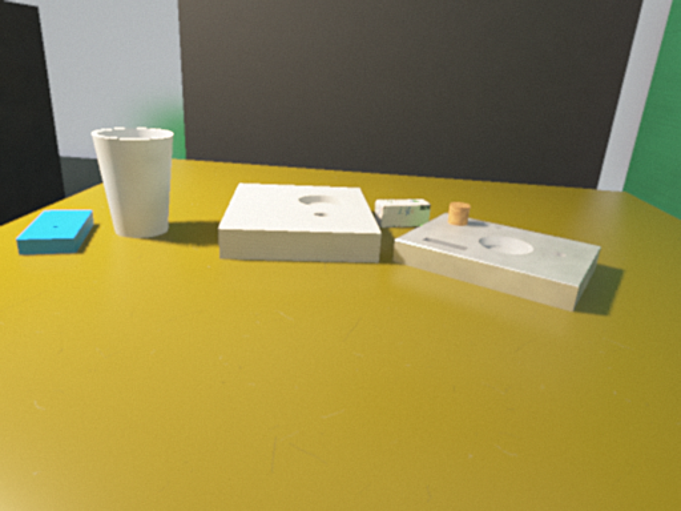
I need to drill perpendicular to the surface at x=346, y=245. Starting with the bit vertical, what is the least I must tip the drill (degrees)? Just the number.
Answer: 90
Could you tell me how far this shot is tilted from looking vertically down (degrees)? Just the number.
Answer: 69
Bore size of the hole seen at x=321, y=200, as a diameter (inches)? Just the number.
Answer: 2.2
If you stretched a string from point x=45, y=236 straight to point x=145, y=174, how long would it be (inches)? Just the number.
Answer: 4.2
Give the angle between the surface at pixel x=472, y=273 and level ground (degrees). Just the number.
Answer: 90
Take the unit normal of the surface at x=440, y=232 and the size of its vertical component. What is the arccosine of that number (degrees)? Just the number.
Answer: 0
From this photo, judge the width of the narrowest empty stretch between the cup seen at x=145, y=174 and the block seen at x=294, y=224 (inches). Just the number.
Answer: 2.5
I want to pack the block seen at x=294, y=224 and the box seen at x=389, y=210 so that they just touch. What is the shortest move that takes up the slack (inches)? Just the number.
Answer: 0.6
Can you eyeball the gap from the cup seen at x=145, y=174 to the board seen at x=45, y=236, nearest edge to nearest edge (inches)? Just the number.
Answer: 0.9
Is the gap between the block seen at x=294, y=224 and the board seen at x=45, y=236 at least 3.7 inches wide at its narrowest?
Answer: yes
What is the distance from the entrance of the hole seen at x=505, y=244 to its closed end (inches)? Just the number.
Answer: 0.4
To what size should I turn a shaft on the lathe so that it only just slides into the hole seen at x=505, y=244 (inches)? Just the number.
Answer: 2.1
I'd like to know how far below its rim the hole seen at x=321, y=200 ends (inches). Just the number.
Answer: 0.4
